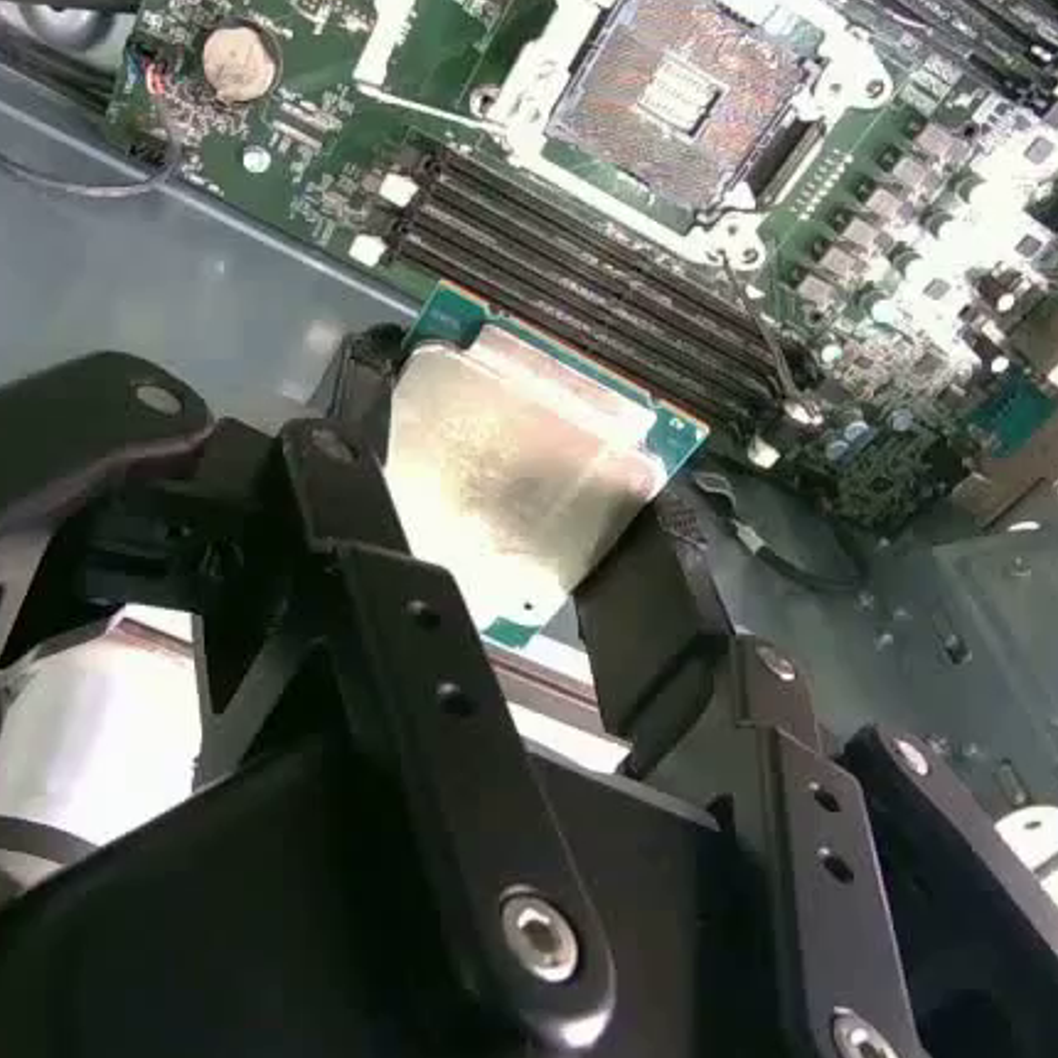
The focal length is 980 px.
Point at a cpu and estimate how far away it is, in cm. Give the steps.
Position in the image: (503, 444)
Edges: (393, 417), (614, 540)
Apparent size = sqrt((614 - 393)^2 + (540 - 417)^2) = 253 px
True size ≈ 4.0 cm
Depth = focal length * true size / apparent size = 980 * 4.0 / 253 = 15.5 cm
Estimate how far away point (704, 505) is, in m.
0.319
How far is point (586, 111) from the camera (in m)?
0.275
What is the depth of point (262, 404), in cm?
23.0
